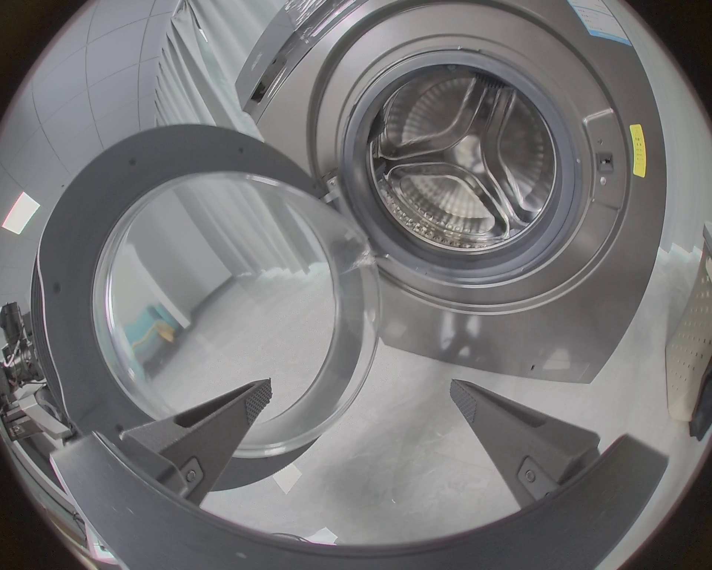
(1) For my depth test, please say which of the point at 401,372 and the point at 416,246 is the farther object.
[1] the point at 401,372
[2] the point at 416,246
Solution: [1] the point at 401,372
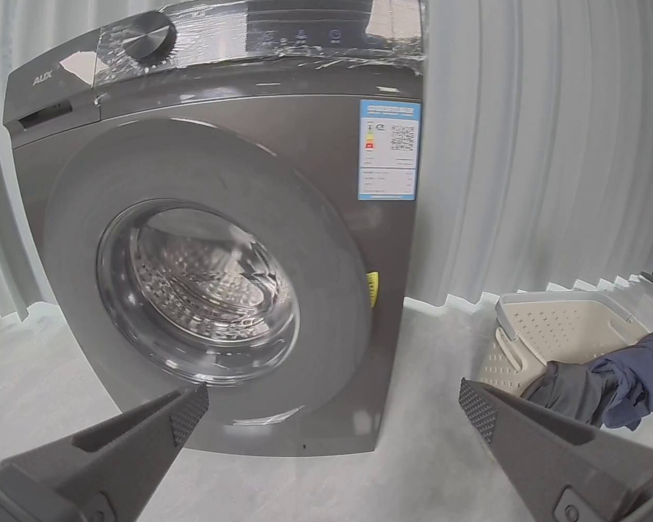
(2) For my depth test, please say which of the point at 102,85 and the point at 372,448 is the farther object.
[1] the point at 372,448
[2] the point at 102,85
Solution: [1] the point at 372,448
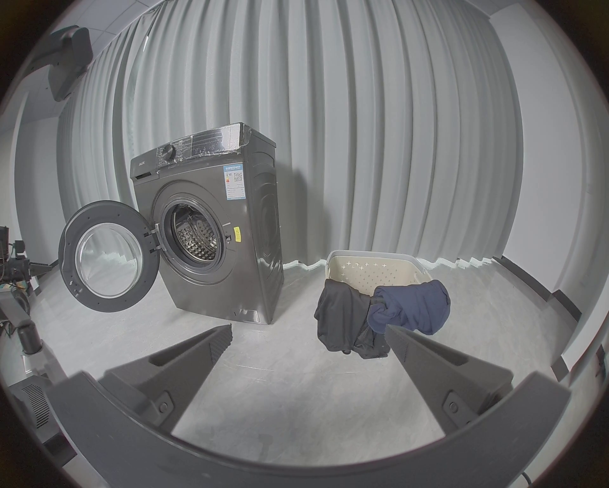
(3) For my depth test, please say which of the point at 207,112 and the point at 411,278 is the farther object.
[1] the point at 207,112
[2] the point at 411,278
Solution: [1] the point at 207,112
